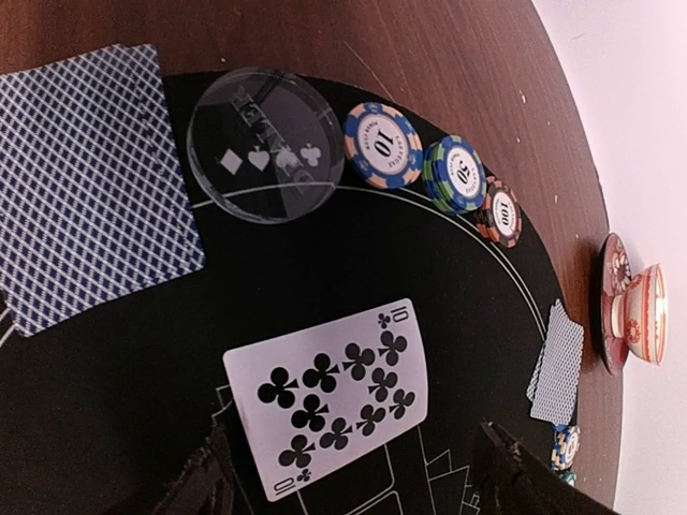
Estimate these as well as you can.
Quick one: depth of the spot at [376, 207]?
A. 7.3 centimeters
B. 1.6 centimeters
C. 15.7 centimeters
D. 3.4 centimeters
C
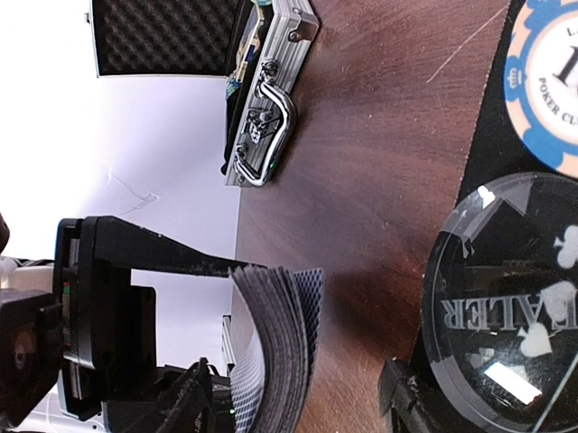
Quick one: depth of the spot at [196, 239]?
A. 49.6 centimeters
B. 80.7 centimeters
A
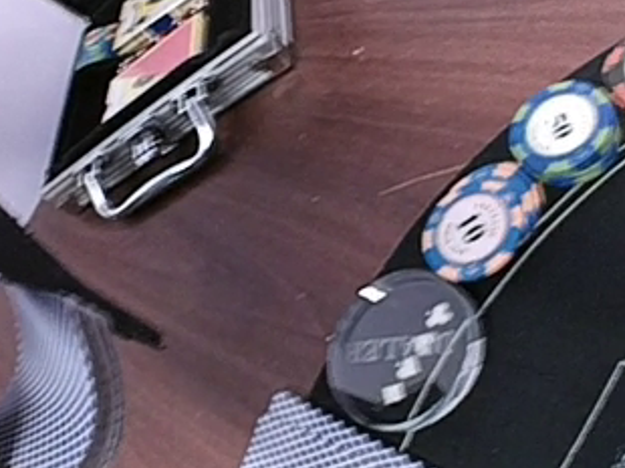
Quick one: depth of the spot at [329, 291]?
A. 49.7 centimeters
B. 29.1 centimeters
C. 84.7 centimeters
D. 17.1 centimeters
B
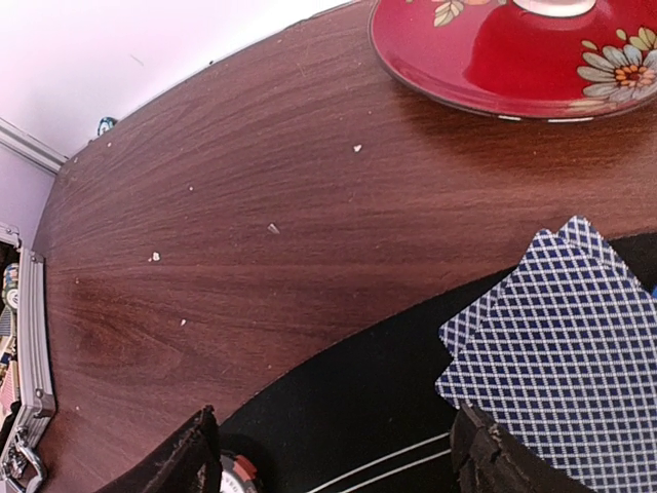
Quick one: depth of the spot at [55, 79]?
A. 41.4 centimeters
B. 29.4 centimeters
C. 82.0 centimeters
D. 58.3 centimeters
B
